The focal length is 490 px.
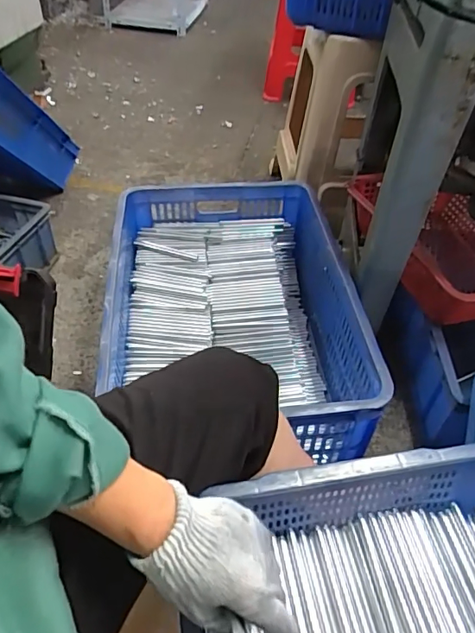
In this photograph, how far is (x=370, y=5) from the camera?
41.36 inches

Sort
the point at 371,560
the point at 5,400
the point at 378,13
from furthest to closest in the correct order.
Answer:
the point at 378,13, the point at 371,560, the point at 5,400

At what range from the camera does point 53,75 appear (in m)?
2.186

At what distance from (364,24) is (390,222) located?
22.17 inches

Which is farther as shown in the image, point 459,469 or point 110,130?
point 110,130

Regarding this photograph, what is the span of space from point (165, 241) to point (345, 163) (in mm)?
901

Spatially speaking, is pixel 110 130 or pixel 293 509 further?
pixel 110 130

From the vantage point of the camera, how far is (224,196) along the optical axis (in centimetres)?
111.2

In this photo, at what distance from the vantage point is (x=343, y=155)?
5.579 feet

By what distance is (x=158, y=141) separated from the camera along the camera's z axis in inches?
71.63

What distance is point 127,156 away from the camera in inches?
67.69

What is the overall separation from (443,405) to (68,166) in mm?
1276

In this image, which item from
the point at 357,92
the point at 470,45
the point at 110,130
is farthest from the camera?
the point at 357,92

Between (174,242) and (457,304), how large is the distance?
1.966ft

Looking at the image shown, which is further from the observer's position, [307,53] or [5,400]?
[307,53]

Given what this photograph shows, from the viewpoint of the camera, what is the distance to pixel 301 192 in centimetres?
112.0

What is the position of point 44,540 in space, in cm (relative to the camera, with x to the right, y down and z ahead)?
(-13.1, 15.2, 33.9)

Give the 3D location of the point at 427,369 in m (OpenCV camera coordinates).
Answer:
(0.358, 0.099, 0.918)

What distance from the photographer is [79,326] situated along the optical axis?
1.120m

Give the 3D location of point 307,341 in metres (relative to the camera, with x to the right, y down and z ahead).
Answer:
(0.155, 0.055, 1.075)

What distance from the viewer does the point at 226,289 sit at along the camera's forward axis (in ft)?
3.338

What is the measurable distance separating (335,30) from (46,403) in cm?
114.1

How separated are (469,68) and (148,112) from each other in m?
1.655
